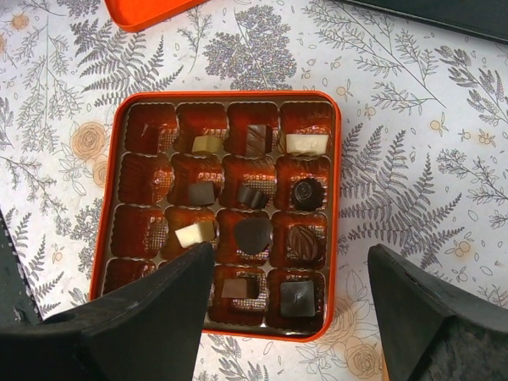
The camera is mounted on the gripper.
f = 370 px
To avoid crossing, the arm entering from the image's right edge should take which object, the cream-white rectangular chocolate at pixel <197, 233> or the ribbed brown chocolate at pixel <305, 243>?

the ribbed brown chocolate

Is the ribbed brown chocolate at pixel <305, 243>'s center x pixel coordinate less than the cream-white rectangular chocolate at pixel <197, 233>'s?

no

